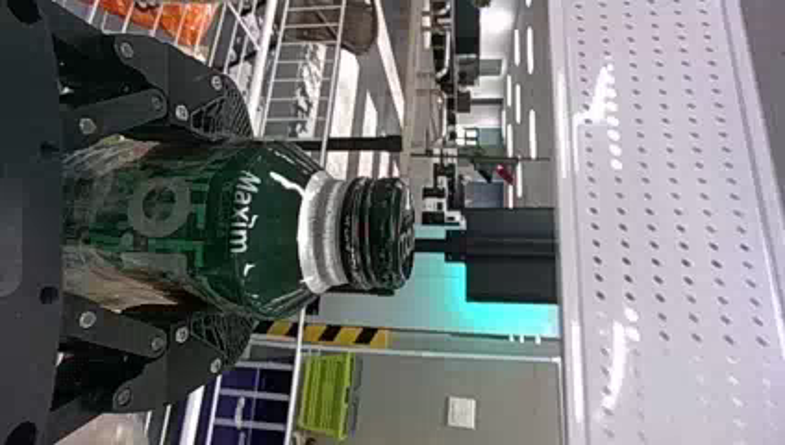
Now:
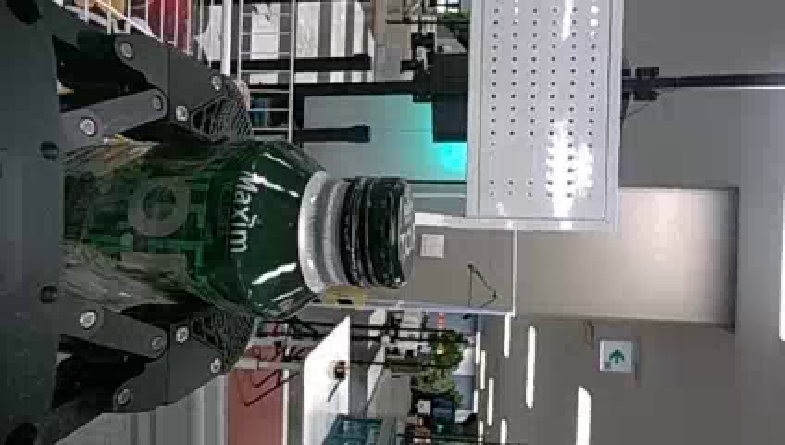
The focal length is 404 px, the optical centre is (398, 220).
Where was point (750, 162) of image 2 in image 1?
out of view
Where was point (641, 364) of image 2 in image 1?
out of view
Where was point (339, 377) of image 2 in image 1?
out of view
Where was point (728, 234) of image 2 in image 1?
out of view
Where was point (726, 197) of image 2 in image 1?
out of view
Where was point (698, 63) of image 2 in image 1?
hidden
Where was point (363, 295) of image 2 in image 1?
out of view
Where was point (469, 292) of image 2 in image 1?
out of view
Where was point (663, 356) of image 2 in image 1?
out of view
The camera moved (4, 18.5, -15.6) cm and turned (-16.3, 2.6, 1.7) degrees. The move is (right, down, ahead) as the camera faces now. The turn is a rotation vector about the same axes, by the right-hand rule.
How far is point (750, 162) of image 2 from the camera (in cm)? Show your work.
Same point in image 1: out of view, so can't triangulate
Depth by eye ~ 195.8 cm
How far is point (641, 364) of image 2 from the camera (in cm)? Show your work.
Same point in image 1: out of view, so can't triangulate
Depth by eye ~ 257.5 cm
